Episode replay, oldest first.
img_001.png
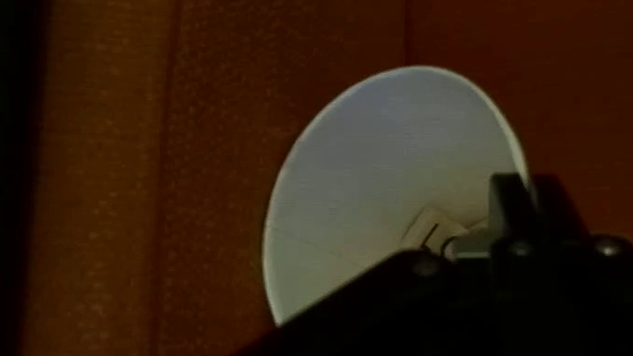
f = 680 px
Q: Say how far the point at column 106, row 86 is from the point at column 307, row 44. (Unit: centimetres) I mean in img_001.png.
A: 8.2
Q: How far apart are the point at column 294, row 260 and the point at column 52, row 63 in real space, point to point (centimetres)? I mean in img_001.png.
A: 7.9
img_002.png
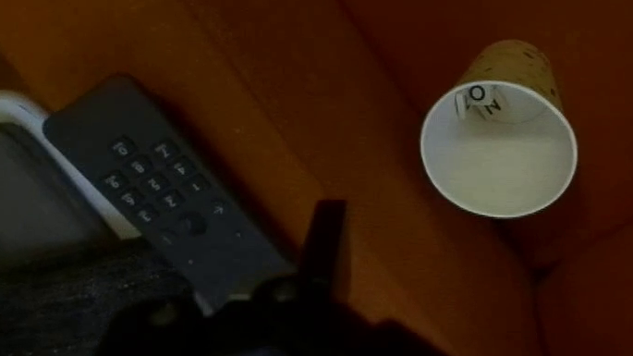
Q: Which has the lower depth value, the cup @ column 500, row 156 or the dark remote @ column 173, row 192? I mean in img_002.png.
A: dark remote
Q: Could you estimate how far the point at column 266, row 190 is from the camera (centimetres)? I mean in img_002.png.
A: 30.5
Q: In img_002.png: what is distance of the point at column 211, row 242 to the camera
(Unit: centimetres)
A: 29.5
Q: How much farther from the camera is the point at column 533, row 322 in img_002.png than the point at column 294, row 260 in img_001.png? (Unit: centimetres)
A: 27.8
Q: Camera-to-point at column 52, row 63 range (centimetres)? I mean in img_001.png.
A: 16.0
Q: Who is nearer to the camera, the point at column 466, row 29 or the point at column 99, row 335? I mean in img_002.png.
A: point at column 466, row 29
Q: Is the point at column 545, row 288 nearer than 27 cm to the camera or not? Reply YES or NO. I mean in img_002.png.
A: NO
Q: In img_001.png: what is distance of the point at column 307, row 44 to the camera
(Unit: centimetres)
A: 22.5
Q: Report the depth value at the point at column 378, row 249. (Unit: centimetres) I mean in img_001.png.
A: 20.9
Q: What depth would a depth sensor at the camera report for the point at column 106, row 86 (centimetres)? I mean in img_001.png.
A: 16.0
